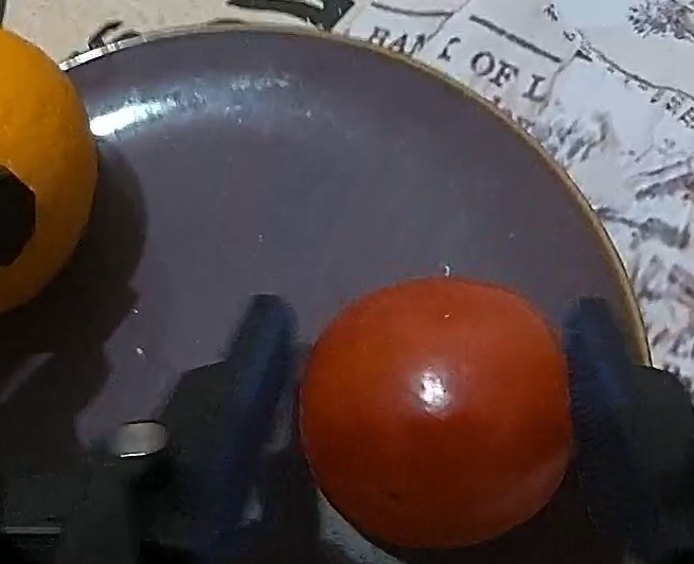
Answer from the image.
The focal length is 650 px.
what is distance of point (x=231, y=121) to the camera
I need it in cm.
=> 16.7cm
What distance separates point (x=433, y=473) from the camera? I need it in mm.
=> 95mm
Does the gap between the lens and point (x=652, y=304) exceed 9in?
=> no
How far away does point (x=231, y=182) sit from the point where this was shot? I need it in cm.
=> 16.4cm
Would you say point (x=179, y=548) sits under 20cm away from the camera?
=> yes
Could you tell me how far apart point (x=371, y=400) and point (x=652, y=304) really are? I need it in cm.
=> 8.6cm
